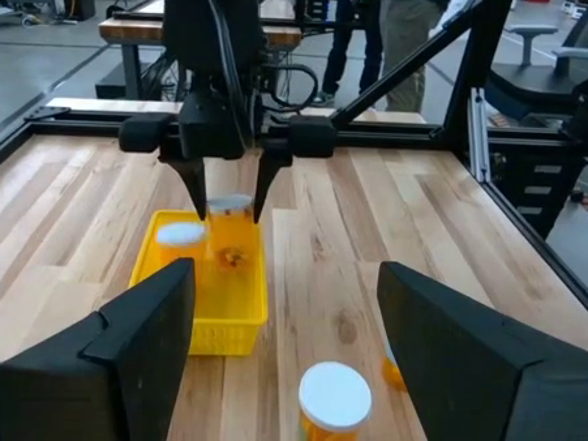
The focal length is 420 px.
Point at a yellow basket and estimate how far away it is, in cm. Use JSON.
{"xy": [232, 302], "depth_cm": 41.4}
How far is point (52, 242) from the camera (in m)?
0.48
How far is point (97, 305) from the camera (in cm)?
40.5
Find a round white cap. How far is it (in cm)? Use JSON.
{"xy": [334, 390], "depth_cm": 26.6}
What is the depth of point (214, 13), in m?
0.26
